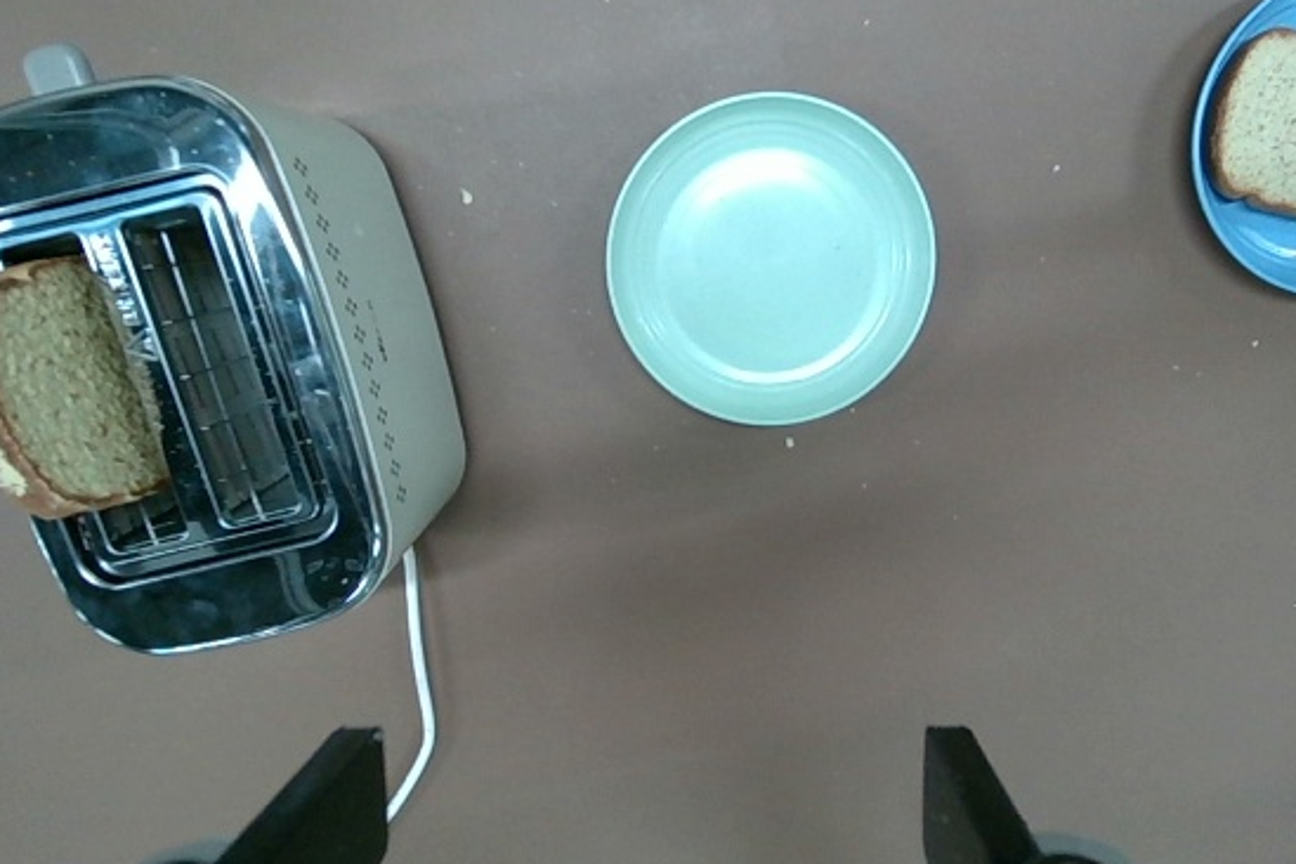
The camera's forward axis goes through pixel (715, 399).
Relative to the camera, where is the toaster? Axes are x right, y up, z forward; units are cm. (-20.0, 7.4, 38.1)
